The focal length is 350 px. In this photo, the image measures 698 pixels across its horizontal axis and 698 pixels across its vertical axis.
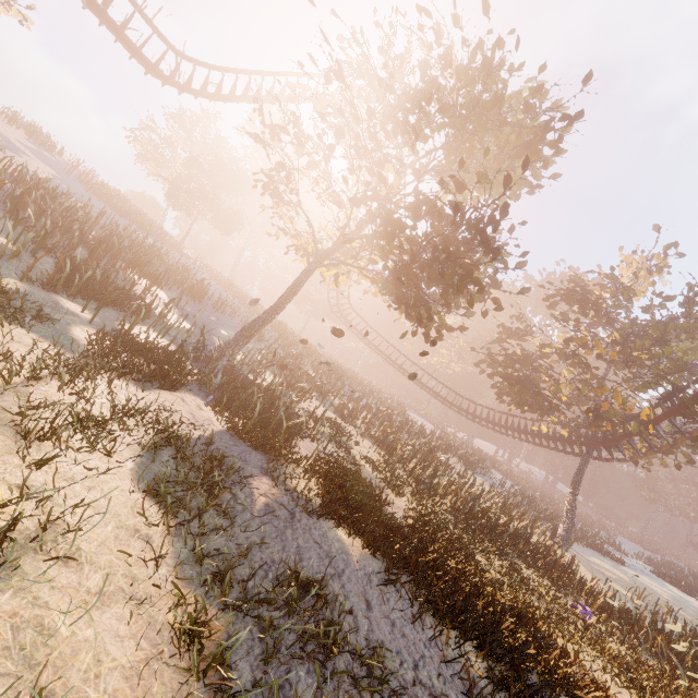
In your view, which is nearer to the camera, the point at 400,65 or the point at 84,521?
the point at 84,521

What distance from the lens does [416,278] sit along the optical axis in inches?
482

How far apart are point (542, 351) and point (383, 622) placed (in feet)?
84.3

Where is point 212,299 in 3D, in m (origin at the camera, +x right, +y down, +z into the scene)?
(-9.23, -3.35, 23.53)

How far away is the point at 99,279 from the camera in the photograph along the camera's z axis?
39.7 ft

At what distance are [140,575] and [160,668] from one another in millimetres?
981

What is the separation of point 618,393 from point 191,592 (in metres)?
23.0

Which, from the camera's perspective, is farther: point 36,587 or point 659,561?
point 659,561

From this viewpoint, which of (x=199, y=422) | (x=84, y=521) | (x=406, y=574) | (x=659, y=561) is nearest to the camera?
(x=84, y=521)

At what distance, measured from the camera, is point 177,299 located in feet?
44.5

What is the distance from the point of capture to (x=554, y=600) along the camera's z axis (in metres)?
12.8

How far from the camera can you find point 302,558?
5.67 metres

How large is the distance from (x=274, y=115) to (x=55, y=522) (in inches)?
2304

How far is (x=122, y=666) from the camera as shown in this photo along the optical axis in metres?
2.89

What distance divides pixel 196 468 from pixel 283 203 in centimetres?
1216

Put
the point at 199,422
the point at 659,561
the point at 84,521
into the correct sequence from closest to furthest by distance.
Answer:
the point at 84,521 → the point at 199,422 → the point at 659,561

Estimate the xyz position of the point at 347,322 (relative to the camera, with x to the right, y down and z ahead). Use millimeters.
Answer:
(-175, -2857, 37312)

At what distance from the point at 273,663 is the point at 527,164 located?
1063 cm

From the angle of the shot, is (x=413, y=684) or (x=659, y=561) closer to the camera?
(x=413, y=684)

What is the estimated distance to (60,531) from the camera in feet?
12.0

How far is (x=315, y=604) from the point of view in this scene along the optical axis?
4.88 metres

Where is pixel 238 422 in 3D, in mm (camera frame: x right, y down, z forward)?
(-2716, 1806, 8562)

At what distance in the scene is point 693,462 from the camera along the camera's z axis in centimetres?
1992
